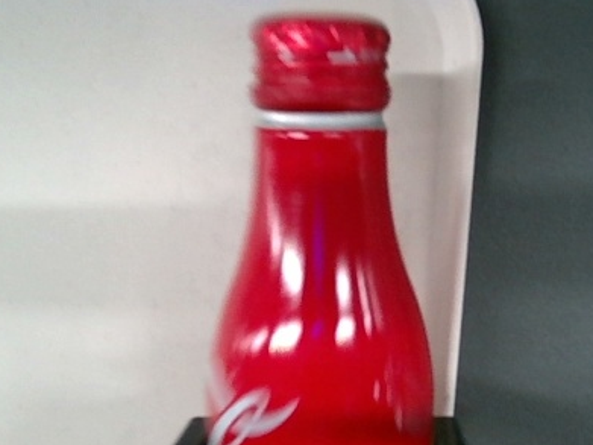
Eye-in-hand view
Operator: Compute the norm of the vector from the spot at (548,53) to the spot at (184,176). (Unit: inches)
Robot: roughly 4 inches
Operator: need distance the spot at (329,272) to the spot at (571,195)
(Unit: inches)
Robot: roughly 4 inches
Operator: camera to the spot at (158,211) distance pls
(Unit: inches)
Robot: roughly 7 inches
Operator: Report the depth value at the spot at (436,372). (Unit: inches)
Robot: roughly 7 inches
